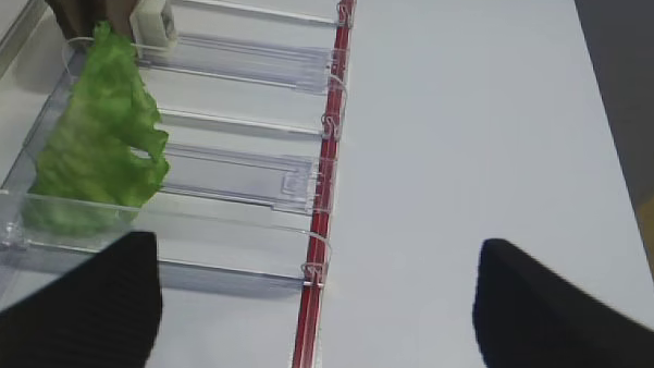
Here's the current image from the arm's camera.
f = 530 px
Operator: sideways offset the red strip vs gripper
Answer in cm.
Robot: right by 0.4 cm
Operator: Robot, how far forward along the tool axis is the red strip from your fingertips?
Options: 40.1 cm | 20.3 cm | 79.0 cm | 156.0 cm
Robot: 20.3 cm
